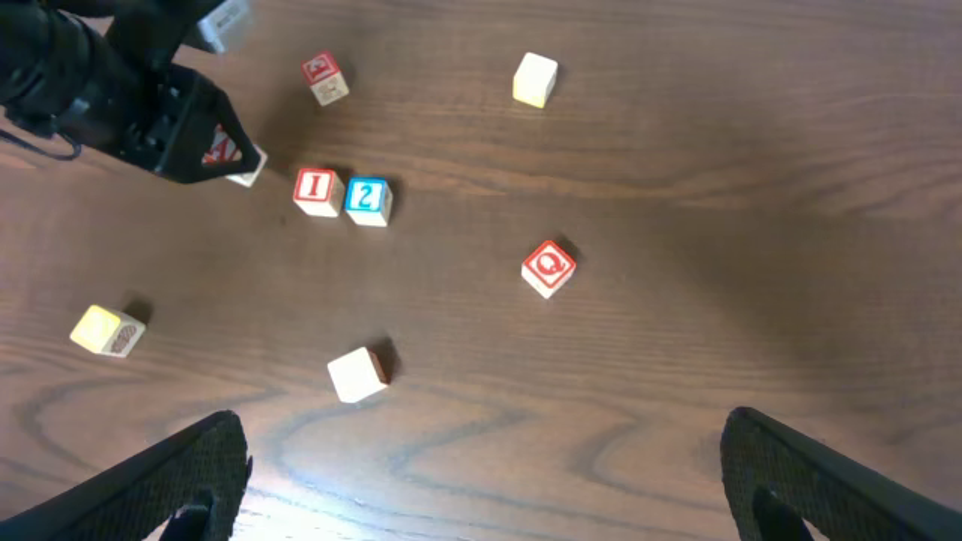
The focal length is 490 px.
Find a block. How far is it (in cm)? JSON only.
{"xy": [549, 265], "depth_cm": 37.3}
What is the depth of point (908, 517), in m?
0.06
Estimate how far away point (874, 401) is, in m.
0.36
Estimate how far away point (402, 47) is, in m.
0.48
